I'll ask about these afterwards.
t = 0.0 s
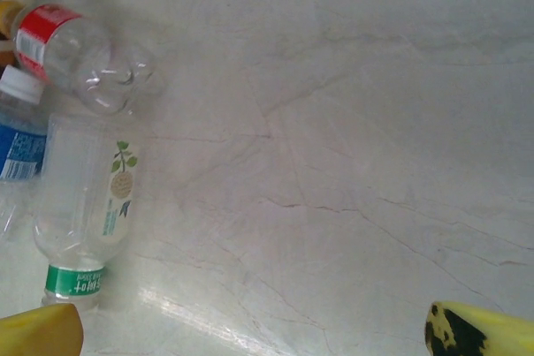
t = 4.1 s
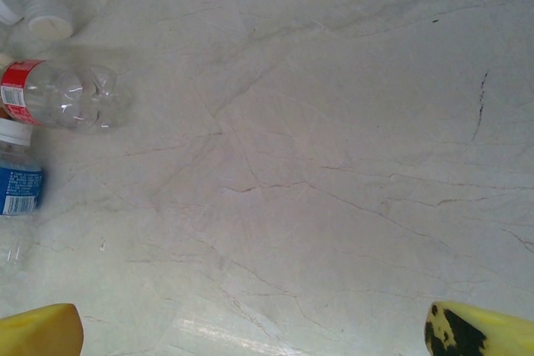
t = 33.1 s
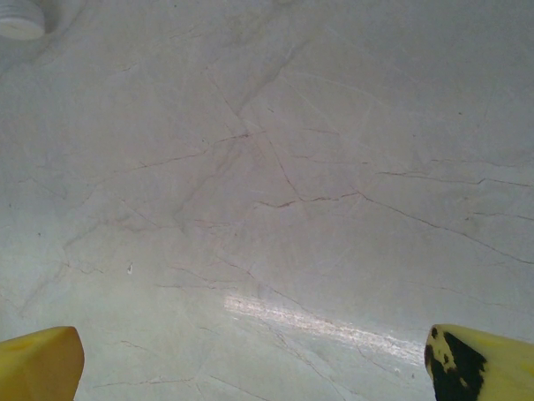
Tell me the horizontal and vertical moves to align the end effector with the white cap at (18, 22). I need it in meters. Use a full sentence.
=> The sideways and vertical offset from the gripper's axis to the white cap at (18, 22) is 0.190 metres left and 0.088 metres up.
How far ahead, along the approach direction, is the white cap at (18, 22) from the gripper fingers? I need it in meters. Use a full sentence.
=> Along where the gripper points, the separation between its tips and the white cap at (18, 22) is 0.253 metres.
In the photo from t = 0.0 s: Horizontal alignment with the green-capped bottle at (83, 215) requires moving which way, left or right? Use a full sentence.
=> The side of the gripper that the green-capped bottle at (83, 215) is on is the left.
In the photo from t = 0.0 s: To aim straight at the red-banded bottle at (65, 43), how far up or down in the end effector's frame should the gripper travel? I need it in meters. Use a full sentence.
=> On the wrist cam picture, the red-banded bottle at (65, 43) is away from where the fingers aim, vertically, by 0.058 metres up.
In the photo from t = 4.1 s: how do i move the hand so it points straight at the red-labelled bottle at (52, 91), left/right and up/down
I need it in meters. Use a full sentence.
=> The lateral and vertical move bringing the gripper in line with the red-labelled bottle at (52, 91) is 0.167 metres left and 0.019 metres up.
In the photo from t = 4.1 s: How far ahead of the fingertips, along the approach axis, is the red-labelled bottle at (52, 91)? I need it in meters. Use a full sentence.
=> Along the tool axis, the red-labelled bottle at (52, 91) sits beyond the tool tip by 0.229 metres.
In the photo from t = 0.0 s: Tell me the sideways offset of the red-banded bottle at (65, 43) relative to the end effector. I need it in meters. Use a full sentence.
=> The lateral shift required before the jaws line up with the red-banded bottle at (65, 43) is 0.134 metres left.
